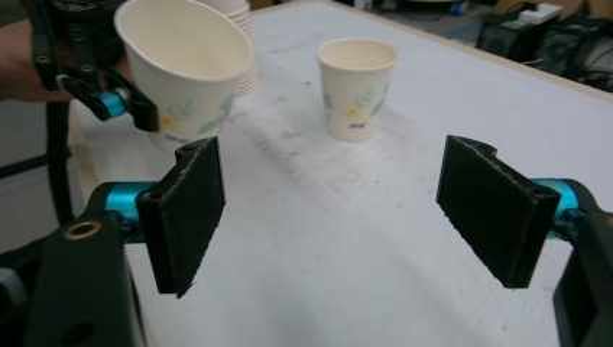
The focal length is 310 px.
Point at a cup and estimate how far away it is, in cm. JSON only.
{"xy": [356, 60], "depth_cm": 31.0}
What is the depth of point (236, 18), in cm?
34.1
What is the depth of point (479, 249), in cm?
9.0
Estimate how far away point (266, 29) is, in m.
0.561
